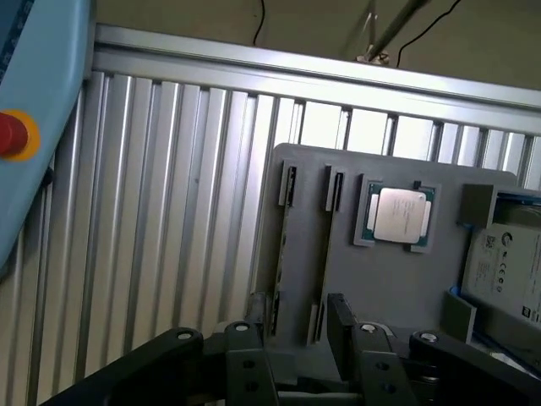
> camera to the holder @ <398, 297> longer than camera to the spot at pixel <527, 269>?
Yes
> Find the depth of the spot at pixel <144, 34>. Round it. Answer in a sentence.
The distance between the lens and the spot at pixel <144, 34> is 27 cm.
> How far is the ram @ <324, 253> from me, looking through this camera? Round it. Answer in a sentence.
Relative to the camera, the ram @ <324, 253> sits at a depth of 28 cm.
> Work out how far the ram @ <324, 253> is from the holder @ <398, 297>. Round it. Answer in a sentence.
The Euclidean distance from the ram @ <324, 253> to the holder @ <398, 297> measures 8 cm.
> what depth is the bigger card @ <284, 253> at
Round it. Answer in a sentence.
Relative to the camera, the bigger card @ <284, 253> sits at a depth of 28 cm.
